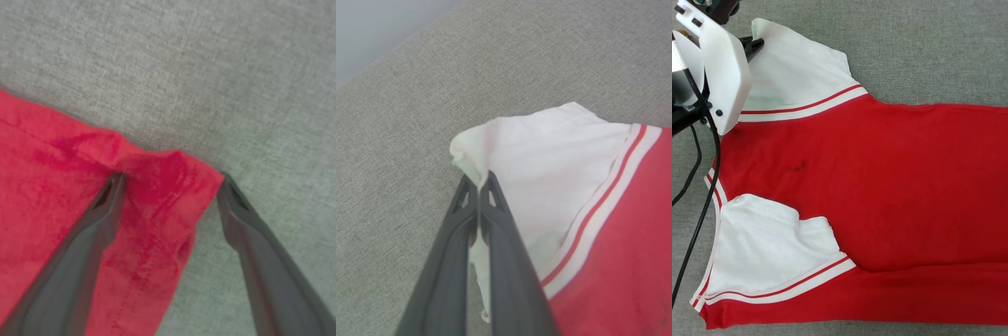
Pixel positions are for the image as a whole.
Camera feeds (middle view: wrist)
| the point at (657, 247) camera depth | 15.5 cm |
| the point at (616, 259) distance to camera | 15.3 cm |
| the point at (640, 317) depth estimate | 14.5 cm |
